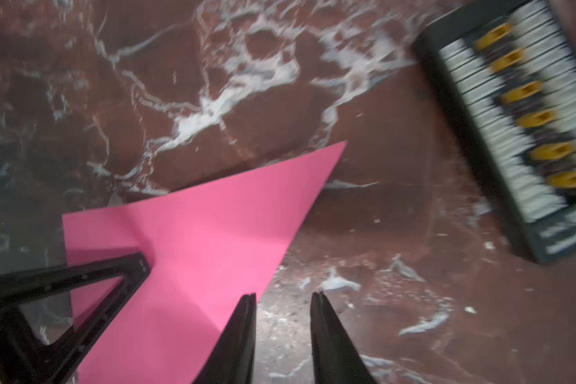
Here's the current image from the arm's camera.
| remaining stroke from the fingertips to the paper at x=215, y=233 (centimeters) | 6 |
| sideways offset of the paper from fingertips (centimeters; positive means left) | +5 |
